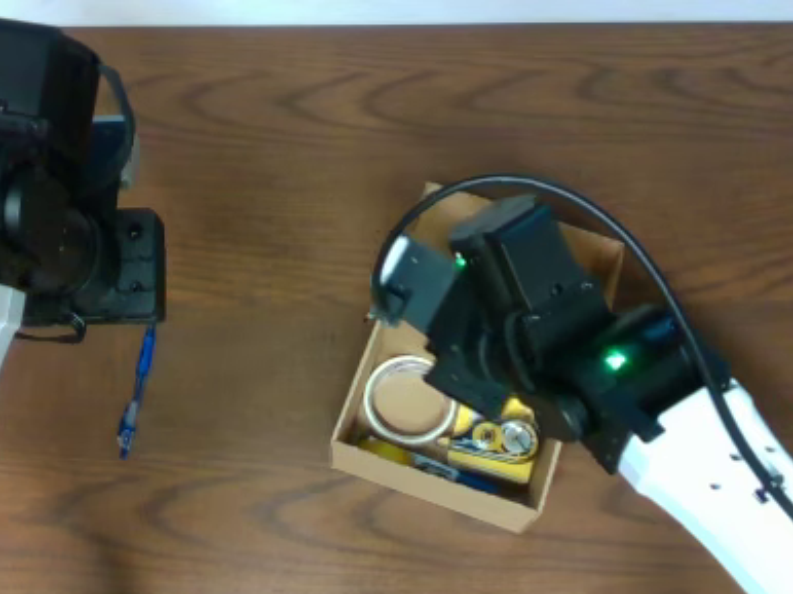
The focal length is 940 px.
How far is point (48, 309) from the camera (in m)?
0.565
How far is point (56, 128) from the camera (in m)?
0.468
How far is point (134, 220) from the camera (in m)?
0.564
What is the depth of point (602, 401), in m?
0.475
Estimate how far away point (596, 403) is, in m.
0.478
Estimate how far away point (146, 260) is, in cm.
56.1
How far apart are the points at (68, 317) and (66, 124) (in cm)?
13.2
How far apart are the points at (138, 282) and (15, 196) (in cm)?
16.9
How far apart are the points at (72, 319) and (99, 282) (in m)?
0.041
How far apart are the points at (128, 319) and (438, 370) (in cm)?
21.3
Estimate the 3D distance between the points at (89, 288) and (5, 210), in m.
0.143
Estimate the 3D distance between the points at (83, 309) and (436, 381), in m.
0.242
